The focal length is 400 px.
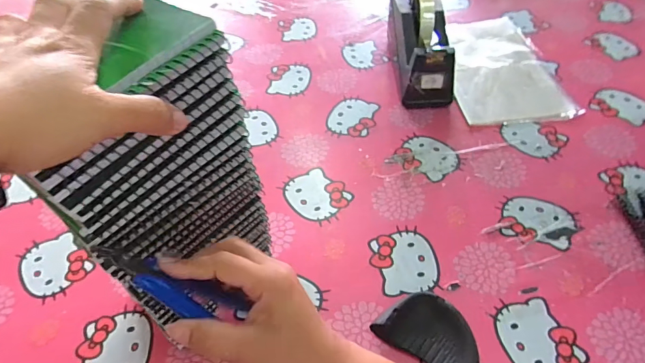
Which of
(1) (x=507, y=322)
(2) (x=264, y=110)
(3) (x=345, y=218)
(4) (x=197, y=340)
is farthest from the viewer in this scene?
(2) (x=264, y=110)

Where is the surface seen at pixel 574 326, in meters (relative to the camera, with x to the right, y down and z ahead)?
(0.258, 0.148, 0.394)

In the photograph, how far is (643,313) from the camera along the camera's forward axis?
1.312 ft

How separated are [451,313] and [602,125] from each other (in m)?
0.390

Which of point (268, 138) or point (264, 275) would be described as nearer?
point (264, 275)

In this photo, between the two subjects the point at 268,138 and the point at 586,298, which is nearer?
the point at 586,298

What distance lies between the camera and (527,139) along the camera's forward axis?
0.553 m

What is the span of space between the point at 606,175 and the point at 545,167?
7.3 centimetres

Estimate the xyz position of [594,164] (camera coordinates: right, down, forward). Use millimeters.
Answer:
(366, -23, 522)

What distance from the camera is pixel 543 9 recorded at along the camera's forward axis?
76.3cm

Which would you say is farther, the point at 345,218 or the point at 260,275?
the point at 345,218

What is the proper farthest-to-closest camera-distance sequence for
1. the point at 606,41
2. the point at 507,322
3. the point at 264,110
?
the point at 606,41, the point at 264,110, the point at 507,322

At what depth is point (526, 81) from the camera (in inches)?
25.03

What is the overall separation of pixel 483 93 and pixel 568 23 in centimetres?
28.3

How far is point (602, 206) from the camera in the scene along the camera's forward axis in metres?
0.477

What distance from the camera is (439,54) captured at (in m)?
0.543

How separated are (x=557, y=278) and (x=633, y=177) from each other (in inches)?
7.70

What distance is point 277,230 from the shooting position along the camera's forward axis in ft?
1.590

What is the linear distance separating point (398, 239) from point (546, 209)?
190 mm

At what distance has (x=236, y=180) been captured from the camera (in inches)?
12.61

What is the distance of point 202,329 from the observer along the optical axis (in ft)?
0.803

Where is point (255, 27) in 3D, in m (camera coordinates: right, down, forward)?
(-0.129, -0.295, 0.776)

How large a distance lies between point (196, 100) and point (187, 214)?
90 millimetres
